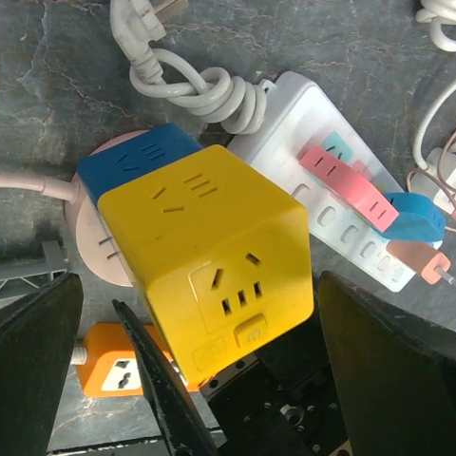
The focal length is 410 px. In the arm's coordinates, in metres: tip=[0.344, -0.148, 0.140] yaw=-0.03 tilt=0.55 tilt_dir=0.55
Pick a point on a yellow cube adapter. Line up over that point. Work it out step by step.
Yellow cube adapter: at (209, 228)
Going straight down, the gripper lands at: (197, 280)
Gap right in the picture: about 0.002 m
Gap up in the picture: about 0.025 m
Picture right, in the arm's axes = (cos(yaw), sin(yaw)) = (cos(-0.03), sin(-0.03)) = (1.000, -0.030)
Picture up, in the arm's axes = (-sin(yaw), cos(yaw)) = (0.030, 1.000)
Move = gap right * picture right + gap up * picture up = 0.002 * (1.000, -0.030) + 0.025 * (0.030, 1.000) = (0.003, 0.025) m
Target = tip + move = (0.344, -0.148) + (0.003, 0.025) = (0.347, -0.123) m
Length of the move = sqrt(0.003^2 + 0.025^2) = 0.025 m
Lined up before the move (within 0.02 m)? 0.025 >= 0.02, so no
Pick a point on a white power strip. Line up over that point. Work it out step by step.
White power strip: at (304, 121)
Going straight down, the gripper lands at: (197, 280)
Gap right in the picture: about 0.128 m
Gap up in the picture: about 0.008 m
Picture right, in the arm's axes = (cos(yaw), sin(yaw)) = (cos(-0.03), sin(-0.03)) = (1.000, -0.030)
Picture up, in the arm's axes = (-sin(yaw), cos(yaw)) = (0.030, 1.000)
Move = gap right * picture right + gap up * picture up = 0.128 * (1.000, -0.030) + 0.008 * (0.030, 1.000) = (0.128, 0.004) m
Target = tip + move = (0.344, -0.148) + (0.128, 0.004) = (0.472, -0.144) m
Length of the move = sqrt(0.128^2 + 0.004^2) = 0.128 m
Lined up before the move (within 0.02 m)? 0.128 >= 0.02, so no
